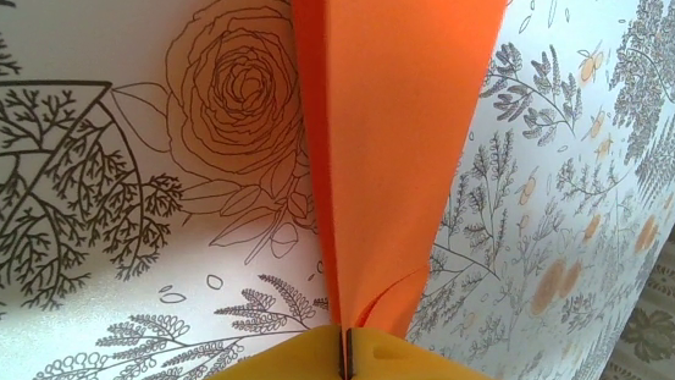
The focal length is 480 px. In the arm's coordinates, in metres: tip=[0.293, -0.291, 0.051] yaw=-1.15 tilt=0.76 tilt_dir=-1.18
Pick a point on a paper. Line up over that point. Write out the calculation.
Paper: pixel (393, 66)
Where the gripper would land: (243, 269)
Gap right in the picture ≈ 0.046 m
Gap up in the picture ≈ 0.043 m
Picture right, in the arm's axes = (cos(yaw), sin(yaw)) = (cos(-1.15), sin(-1.15)) = (0.408, -0.913)
Picture up, in the arm's axes = (-sin(yaw), cos(yaw)) = (0.913, 0.408)
Move = gap right * picture right + gap up * picture up = 0.046 * (0.408, -0.913) + 0.043 * (0.913, 0.408) = (0.058, -0.024) m
Goal = tip + move = (0.293, -0.291) + (0.058, -0.024) = (0.351, -0.315) m
Length of the move = sqrt(0.058^2 + (-0.024)^2) = 0.063 m
Lined up to begin with (within 0.02 m)? 0.063 >= 0.02, so no
